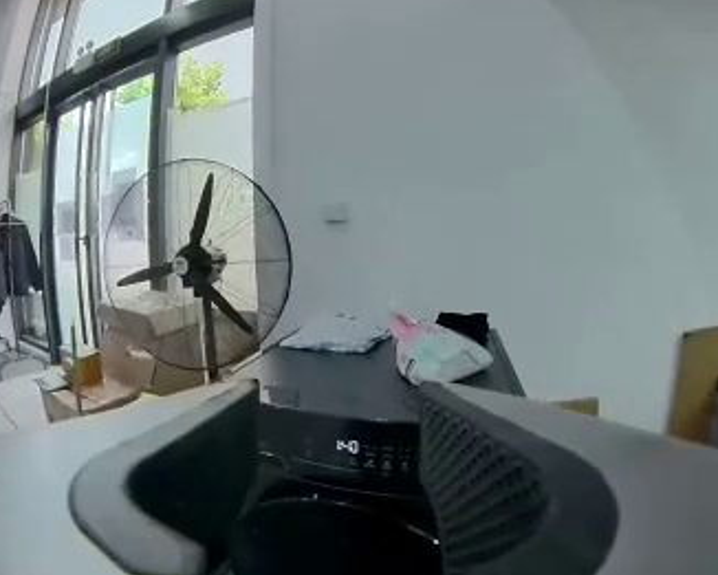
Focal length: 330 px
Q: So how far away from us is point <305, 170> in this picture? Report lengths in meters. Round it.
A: 1.41 m
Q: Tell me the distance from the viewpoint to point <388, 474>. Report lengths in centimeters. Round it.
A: 55 cm
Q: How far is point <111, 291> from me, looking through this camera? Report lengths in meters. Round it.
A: 1.28 m
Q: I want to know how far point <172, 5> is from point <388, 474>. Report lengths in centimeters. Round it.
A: 313 cm
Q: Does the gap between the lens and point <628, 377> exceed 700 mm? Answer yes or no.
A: yes
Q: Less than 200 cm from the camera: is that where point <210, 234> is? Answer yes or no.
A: yes
